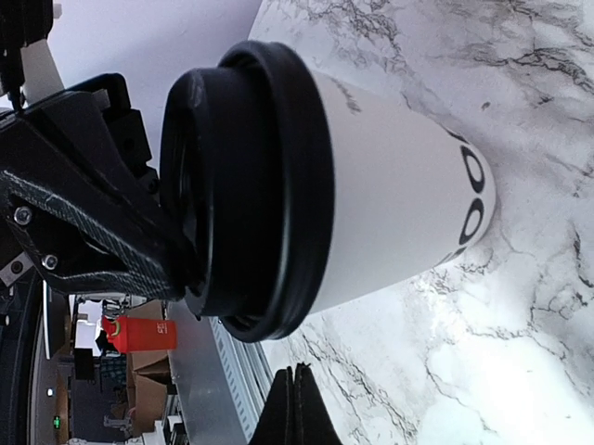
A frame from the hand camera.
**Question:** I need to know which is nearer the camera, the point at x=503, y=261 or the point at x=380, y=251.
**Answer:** point at x=380, y=251

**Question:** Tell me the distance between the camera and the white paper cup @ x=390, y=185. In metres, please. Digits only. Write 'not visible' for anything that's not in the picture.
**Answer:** 0.074

